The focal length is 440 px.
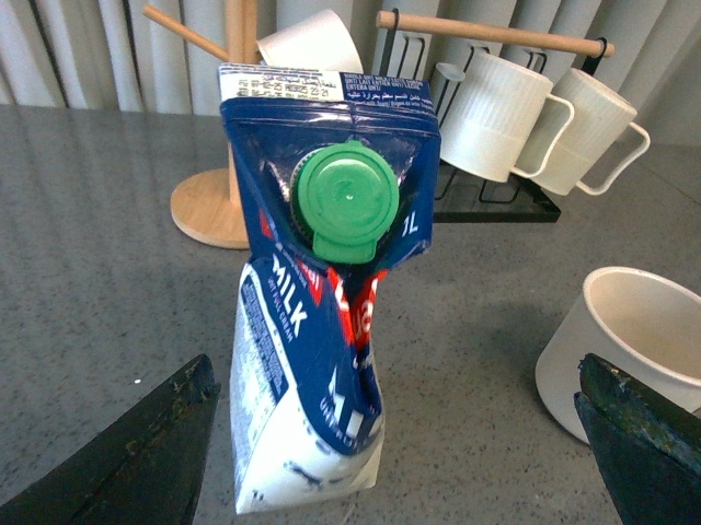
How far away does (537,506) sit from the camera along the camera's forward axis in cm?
24.7

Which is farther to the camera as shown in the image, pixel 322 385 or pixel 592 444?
pixel 322 385

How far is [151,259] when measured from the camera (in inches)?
13.84

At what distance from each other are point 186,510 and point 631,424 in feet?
0.29

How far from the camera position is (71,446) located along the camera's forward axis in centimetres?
22.9

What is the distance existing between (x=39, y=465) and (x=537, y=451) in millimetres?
282

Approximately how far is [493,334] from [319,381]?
0.24m

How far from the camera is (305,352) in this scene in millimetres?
153

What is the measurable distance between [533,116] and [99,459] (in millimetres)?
420

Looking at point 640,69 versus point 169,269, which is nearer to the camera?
point 169,269

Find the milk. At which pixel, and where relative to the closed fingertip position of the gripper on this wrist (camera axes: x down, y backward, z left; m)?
(317, 328), offset (-0.002, -0.043, 0.020)

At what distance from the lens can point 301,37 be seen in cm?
32.6

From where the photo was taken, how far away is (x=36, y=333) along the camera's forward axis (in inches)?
11.00

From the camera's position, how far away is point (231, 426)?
23.8 centimetres

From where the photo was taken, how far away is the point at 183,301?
32.3 centimetres

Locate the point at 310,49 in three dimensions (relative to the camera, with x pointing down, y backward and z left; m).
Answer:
(-0.164, -0.325, 0.030)

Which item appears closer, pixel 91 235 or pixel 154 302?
pixel 154 302

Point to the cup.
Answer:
(624, 350)

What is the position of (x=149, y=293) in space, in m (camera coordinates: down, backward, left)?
(0.018, -0.323, 0.149)
